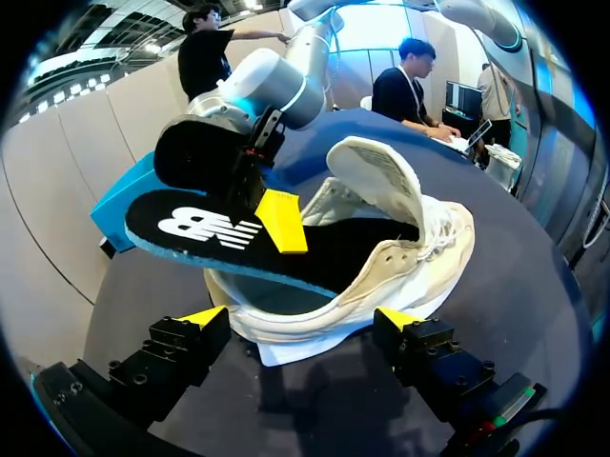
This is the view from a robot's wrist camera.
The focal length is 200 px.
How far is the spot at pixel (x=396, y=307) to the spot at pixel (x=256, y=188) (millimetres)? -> Estimated: 136 millimetres.
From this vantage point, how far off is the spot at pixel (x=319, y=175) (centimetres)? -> The spot at pixel (x=319, y=175) sits about 40 centimetres away.
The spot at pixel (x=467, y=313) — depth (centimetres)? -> That's 15 centimetres.
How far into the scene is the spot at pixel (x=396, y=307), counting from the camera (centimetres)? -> Depth: 14 centimetres.
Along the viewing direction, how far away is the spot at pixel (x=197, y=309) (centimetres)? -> The depth is 23 centimetres.
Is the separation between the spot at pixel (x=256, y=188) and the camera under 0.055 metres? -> No
